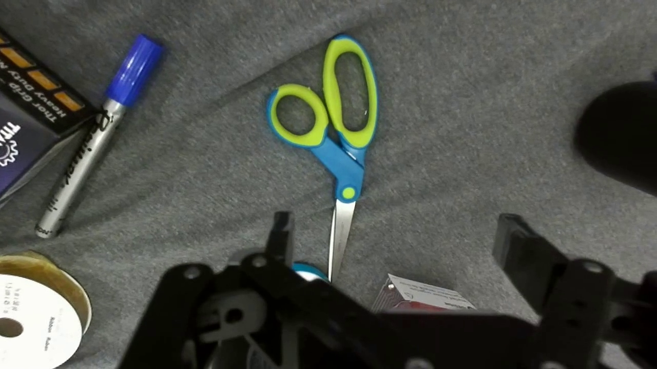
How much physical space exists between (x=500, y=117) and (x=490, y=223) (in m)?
0.102

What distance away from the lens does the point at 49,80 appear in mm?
227

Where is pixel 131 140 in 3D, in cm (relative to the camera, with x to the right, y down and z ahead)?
(-13.8, -3.2, 26.3)

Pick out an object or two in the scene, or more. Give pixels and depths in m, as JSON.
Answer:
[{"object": "scissors", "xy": [342, 166], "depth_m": 0.290}, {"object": "cup", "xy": [618, 135], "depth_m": 0.288}, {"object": "blue-capped marker", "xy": [97, 138], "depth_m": 0.247}]

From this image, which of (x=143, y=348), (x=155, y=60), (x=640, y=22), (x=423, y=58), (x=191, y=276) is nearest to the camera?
(x=143, y=348)

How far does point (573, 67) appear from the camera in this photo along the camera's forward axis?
0.305m

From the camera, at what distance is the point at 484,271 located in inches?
14.76

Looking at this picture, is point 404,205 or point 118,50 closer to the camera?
point 118,50

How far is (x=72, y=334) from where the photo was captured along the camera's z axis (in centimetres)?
29.6

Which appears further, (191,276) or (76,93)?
(76,93)

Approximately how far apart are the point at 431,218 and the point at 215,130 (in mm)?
198

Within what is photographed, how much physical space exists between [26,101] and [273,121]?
0.455ft

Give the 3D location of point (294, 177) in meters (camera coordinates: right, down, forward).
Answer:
(-0.027, -0.007, 0.298)

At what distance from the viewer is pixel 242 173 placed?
288 mm

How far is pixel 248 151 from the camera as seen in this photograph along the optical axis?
0.282 meters

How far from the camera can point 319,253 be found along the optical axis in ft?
1.083

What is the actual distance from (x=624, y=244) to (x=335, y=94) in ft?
1.153

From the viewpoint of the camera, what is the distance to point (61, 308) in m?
0.285
